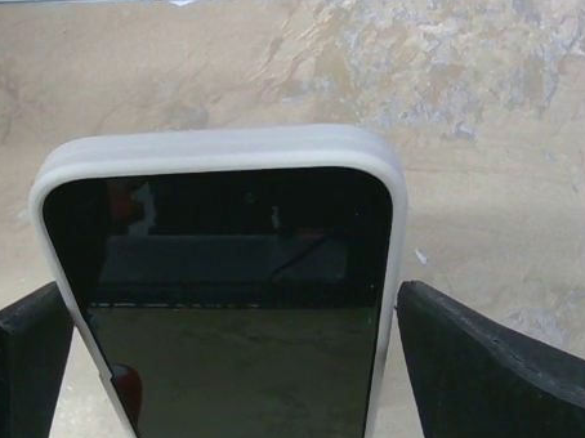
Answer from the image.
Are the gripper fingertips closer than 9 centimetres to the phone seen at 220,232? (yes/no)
Yes.

